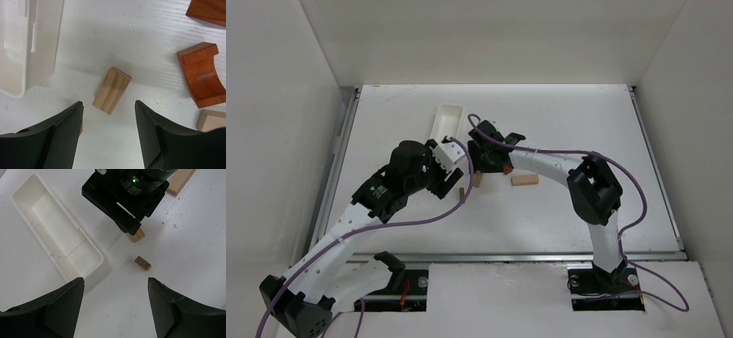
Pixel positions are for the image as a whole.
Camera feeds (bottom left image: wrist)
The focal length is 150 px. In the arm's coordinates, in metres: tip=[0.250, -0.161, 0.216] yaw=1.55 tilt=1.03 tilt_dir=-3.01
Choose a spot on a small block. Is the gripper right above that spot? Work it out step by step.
Small block: pixel (142, 263)
Going straight down, the gripper lands at: (140, 281)
Error right in the image ≈ 0.012 m
Error up in the image ≈ 0.035 m
Image right, in the arm's axes = (cos(yaw), sin(yaw)) = (cos(1.55), sin(1.55)) = (0.021, 1.000)
Image up, in the arm's axes = (-sin(yaw), cos(yaw)) = (-1.000, 0.021)
Move = error right × image right + error up × image up = 0.012 × (0.021, 1.000) + 0.035 × (-1.000, 0.021) = (-0.035, 0.013) m
New position = tip + move = (0.250, -0.161) + (-0.035, 0.013) = (0.215, -0.148) m
Distance to move = √((-0.035)² + 0.013²) = 0.037 m
Lined up (within 0.02 m)? 0.037 ≥ 0.02, so no
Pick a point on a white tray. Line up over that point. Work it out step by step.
White tray: pixel (45, 211)
Going straight down, the gripper lands at: (140, 281)
Error right in the image ≈ -0.255 m
Error up in the image ≈ 0.196 m
Image right, in the arm's axes = (cos(yaw), sin(yaw)) = (cos(1.55), sin(1.55)) = (0.021, 1.000)
Image up, in the arm's axes = (-sin(yaw), cos(yaw)) = (-1.000, 0.021)
Move = error right × image right + error up × image up = -0.255 × (0.021, 1.000) + 0.196 × (-1.000, 0.021) = (-0.201, -0.251) m
New position = tip + move = (0.250, -0.161) + (-0.201, -0.251) = (0.049, -0.412) m
Distance to move = √((-0.201)² + (-0.251)²) = 0.322 m
Lined up before moving (within 0.02 m)? 0.322 ≥ 0.02, so no
